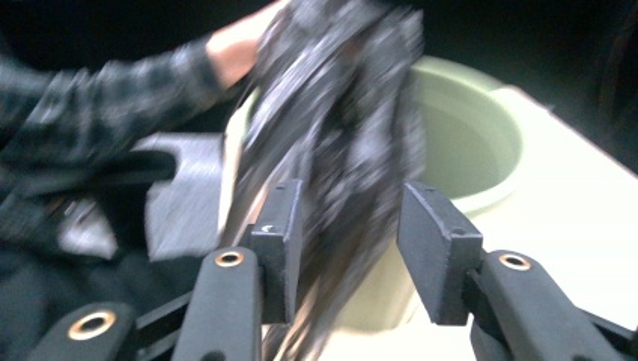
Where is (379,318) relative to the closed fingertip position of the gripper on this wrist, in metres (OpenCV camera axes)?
(0.047, 0.120, 0.186)

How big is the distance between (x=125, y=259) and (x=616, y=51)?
5.510 ft

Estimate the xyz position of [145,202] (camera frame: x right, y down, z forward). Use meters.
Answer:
(-0.313, 0.040, 0.588)

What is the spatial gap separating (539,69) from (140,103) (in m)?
1.511

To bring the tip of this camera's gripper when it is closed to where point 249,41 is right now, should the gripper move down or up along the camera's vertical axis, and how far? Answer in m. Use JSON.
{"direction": "up", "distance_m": 0.174}

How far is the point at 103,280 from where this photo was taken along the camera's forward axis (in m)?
0.428

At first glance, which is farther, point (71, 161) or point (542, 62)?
point (542, 62)

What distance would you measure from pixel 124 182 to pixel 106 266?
12.6 centimetres

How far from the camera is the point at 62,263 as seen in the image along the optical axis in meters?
0.416

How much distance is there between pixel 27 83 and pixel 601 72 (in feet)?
5.677

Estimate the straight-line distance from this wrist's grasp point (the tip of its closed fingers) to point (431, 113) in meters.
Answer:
0.262

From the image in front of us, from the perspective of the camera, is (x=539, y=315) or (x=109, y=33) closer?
(x=539, y=315)

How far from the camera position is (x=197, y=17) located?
111.2 centimetres

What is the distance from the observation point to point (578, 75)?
4.384 ft

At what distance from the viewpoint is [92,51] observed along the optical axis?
1136mm

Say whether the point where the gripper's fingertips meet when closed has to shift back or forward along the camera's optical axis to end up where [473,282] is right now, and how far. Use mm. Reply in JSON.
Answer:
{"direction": "back", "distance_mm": 44}

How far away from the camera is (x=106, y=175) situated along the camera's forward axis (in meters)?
0.501

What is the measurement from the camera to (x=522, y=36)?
4.059 ft

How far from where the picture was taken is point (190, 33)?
114.4 centimetres

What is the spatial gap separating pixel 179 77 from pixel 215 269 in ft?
1.352

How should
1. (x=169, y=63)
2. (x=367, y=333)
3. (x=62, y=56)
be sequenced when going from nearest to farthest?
(x=367, y=333), (x=169, y=63), (x=62, y=56)

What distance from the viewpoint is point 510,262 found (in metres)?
0.066

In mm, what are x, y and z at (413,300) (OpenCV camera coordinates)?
(86, 109, 296)

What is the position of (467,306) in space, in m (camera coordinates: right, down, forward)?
(0.032, 0.027, 0.071)

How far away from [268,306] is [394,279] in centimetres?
20.3

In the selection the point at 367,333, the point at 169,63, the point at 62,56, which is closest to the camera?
the point at 367,333
